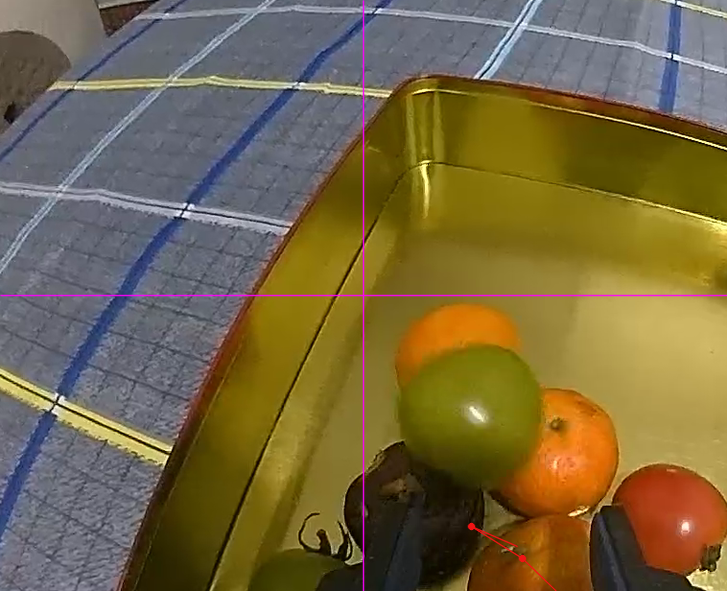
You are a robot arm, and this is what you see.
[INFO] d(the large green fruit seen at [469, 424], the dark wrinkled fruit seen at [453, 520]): 3.3 cm
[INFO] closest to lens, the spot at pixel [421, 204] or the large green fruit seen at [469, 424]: The large green fruit seen at [469, 424]
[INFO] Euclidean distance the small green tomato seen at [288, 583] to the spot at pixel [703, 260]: 19.7 cm
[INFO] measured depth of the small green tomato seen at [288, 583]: 13.1 cm
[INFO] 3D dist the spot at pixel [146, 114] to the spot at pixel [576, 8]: 30.2 cm
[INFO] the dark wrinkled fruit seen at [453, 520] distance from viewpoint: 14.4 cm
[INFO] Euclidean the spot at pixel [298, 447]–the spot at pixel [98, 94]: 33.1 cm
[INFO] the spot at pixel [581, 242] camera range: 22.5 cm
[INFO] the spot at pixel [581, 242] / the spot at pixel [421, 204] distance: 6.9 cm
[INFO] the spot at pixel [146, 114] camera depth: 34.7 cm
